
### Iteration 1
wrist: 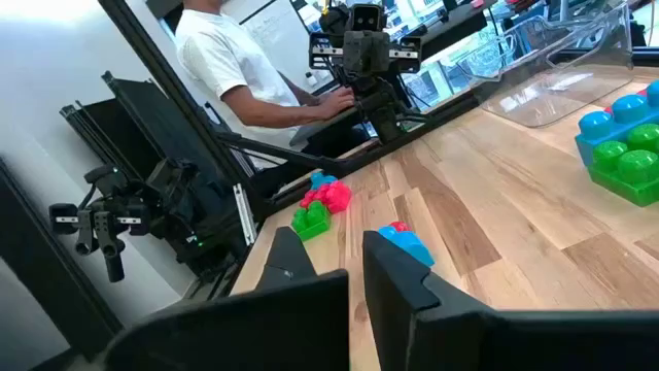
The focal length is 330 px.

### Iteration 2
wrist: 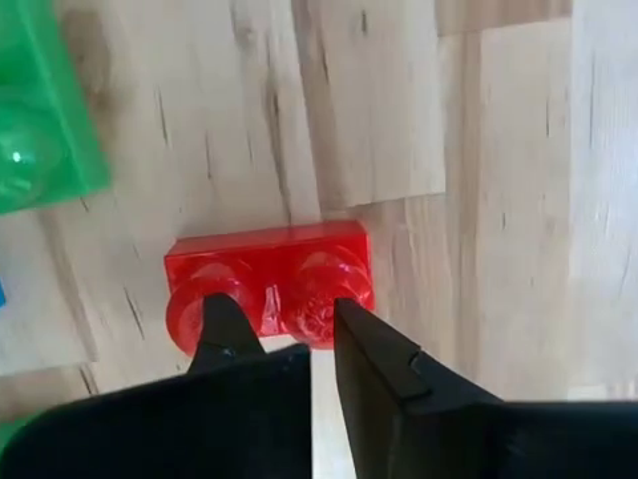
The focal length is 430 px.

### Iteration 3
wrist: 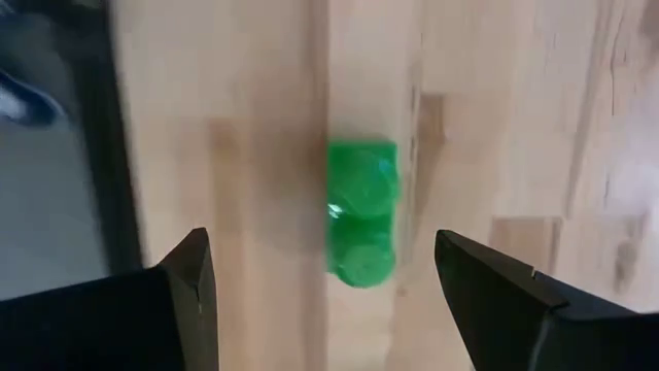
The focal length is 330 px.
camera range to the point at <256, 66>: 0.154 m
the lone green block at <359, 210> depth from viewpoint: 0.136 m
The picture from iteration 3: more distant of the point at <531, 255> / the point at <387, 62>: the point at <531, 255>
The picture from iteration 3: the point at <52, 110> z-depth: 0.155 m
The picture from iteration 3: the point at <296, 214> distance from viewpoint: 0.173 m
